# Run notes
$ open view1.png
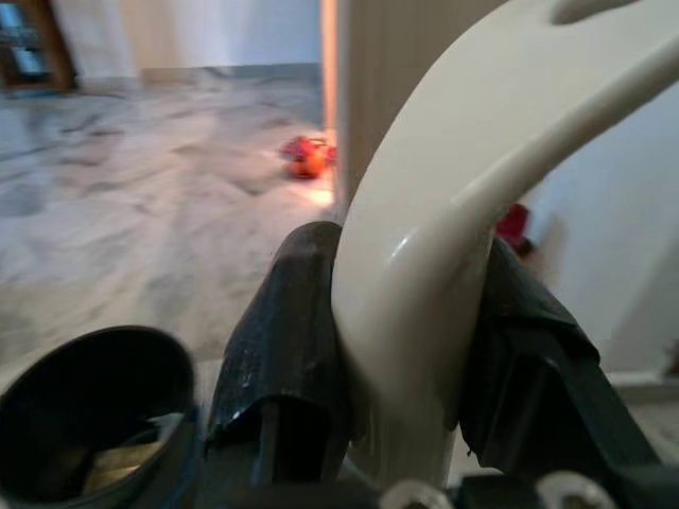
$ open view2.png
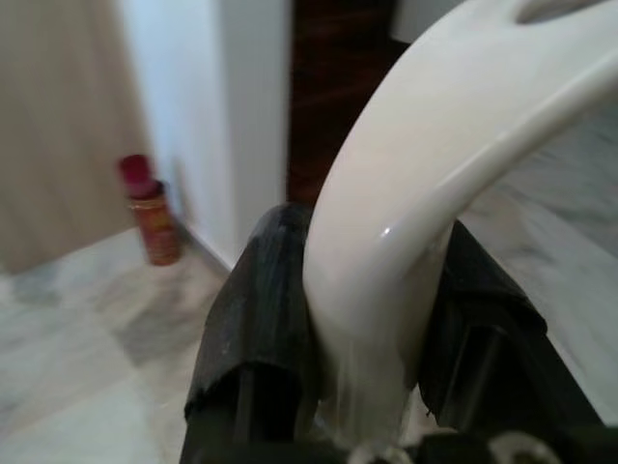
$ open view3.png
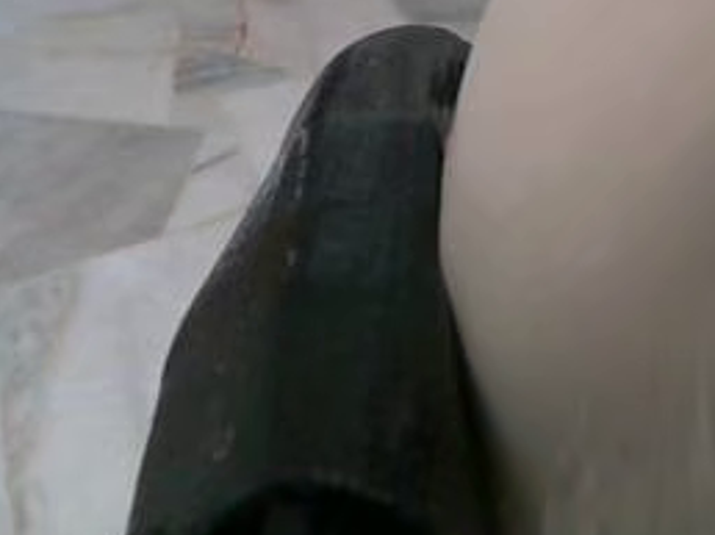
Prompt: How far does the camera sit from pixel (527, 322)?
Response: 6 centimeters

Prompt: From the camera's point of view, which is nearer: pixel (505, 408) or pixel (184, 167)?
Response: Pixel (505, 408)

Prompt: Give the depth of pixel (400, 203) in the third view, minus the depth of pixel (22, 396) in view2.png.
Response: -76 centimeters

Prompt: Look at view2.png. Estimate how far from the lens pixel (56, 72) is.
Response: 86 centimeters

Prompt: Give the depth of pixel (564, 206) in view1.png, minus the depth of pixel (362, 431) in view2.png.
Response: 82 centimeters

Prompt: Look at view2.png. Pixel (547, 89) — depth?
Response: 6 centimeters

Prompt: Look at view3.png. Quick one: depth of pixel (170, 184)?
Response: 129 centimeters

